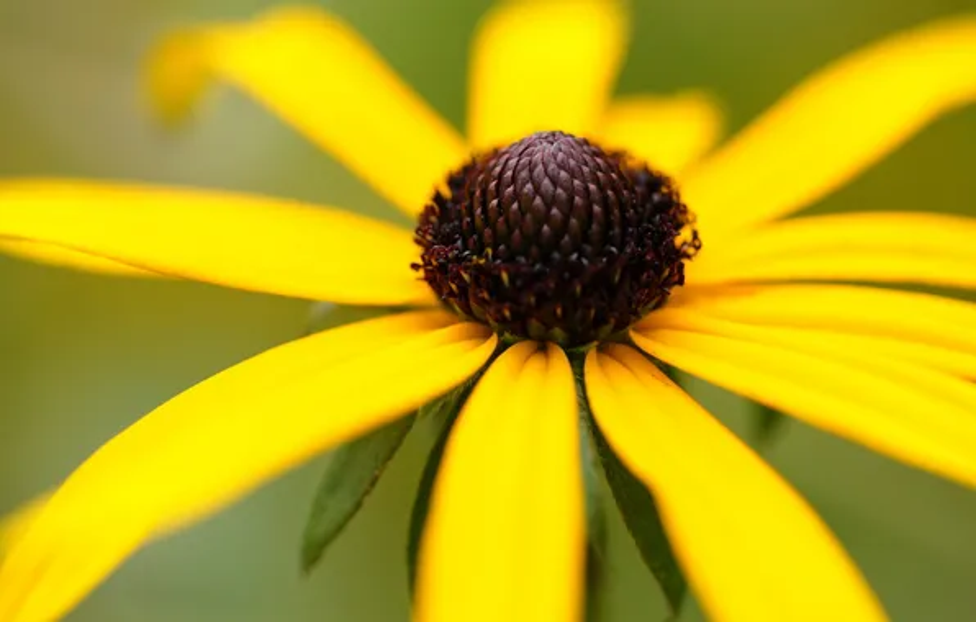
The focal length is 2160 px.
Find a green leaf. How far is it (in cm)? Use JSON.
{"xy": [642, 522], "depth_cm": 10.7}
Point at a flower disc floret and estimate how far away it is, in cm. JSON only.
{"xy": [555, 241], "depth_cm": 11.9}
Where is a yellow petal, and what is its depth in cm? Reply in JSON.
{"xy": [316, 95], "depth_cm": 14.3}
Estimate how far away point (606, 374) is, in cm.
11.3
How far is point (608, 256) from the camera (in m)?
0.120
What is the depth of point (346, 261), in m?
0.125
